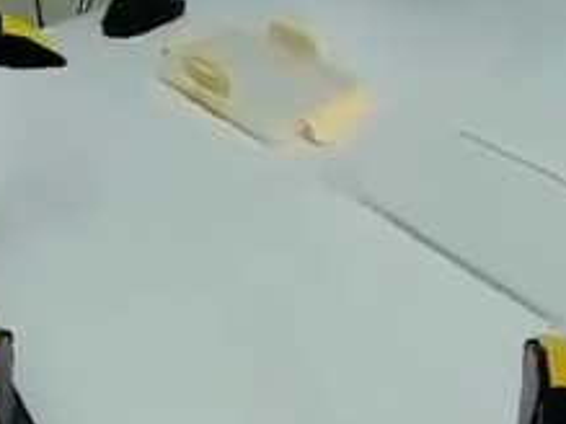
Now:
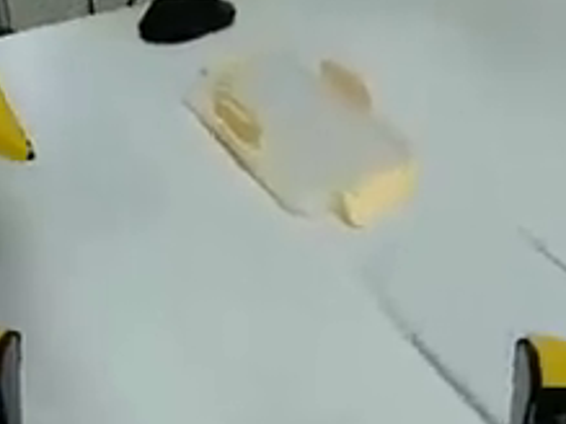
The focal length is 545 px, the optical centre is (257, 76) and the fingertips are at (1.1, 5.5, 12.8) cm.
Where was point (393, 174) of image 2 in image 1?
[348, 100]
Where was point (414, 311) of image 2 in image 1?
[388, 201]
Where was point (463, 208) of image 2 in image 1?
[414, 121]
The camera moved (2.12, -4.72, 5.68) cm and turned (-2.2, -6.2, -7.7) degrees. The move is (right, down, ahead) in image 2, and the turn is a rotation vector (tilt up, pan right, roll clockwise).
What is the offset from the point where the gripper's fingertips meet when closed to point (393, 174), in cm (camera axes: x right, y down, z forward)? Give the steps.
Same point in image 1: (348, 100)
Lens distortion: small
Without the rotation = (348, 100) rotated by (2.2, 6.2, 7.7) degrees = (407, 96)
Shift in y = 96 − 174 = -78 px
Pixels from centre = 96 − 76 = 20 px
Depth = (focal length × move down − pixels from centre × move ahead) ÷ shift = (545 × (-4.72) − 20 × 5.68) ÷ (-78) = (-2572.4 − 113.6) ÷ (-78) = -2686 ÷ (-78) = 34.4 cm
Right of the camera ≈ 8.9 cm
Down from the camera ≈ 6.4 cm
Offset = (right, down, depth) − fingertips = (8.9, 6.4, 34.4) − (1.1, 5.5, 12.8) = (7.8, 0.9, 21.6) cm
Between the fingers? no
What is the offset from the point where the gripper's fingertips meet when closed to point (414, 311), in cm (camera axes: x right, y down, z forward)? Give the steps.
Same point in image 1: (388, 201)
Lens distortion: too large to triangulate
Depth ≈ 25.6 cm
Right of the camera ≈ 8.2 cm
Down from the camera ≈ 12.2 cm
Offset = (right, down, depth) − fingertips = (8.2, 12.2, 25.6) − (1.1, 5.5, 12.8) = (7.1, 6.7, 12.8) cm
Between the fingers? no
